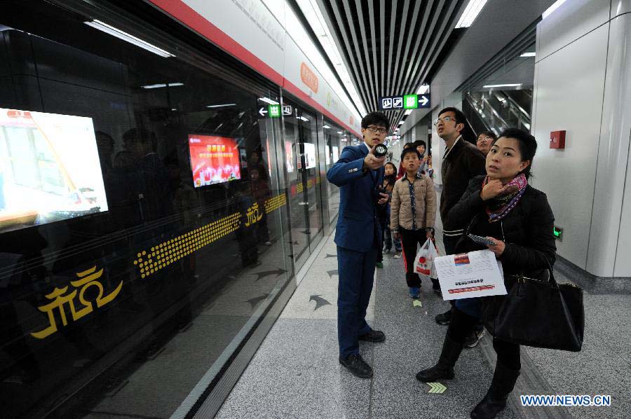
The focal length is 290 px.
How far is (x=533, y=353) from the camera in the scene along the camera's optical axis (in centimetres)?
219

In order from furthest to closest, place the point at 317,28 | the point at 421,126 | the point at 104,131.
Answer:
the point at 421,126, the point at 317,28, the point at 104,131

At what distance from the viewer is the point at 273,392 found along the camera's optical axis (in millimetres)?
1972

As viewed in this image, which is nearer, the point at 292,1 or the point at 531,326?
the point at 531,326

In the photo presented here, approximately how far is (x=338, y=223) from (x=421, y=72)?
366 inches

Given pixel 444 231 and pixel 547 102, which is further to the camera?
pixel 547 102

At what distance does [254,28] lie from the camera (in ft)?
8.32

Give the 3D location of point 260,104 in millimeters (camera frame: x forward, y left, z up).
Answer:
(3303, 631, 1210)

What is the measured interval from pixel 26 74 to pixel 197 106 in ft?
4.54

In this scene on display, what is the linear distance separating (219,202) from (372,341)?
1856 millimetres

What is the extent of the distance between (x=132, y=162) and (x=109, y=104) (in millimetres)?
375

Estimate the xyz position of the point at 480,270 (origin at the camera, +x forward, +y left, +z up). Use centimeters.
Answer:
(142, -82, -30)

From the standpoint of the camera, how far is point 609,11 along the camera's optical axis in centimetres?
280

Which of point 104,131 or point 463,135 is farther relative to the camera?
point 463,135

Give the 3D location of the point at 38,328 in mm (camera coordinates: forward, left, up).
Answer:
(1237, 1188, -513)

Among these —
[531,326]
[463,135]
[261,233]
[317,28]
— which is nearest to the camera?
[531,326]

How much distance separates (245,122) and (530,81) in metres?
7.77

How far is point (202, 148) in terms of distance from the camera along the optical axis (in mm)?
2613

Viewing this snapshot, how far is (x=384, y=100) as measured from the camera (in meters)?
9.81

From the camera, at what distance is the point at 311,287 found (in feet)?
11.8

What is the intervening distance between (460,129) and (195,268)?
2.44 meters

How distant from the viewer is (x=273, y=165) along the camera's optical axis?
11.9ft

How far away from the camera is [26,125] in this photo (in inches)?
46.7
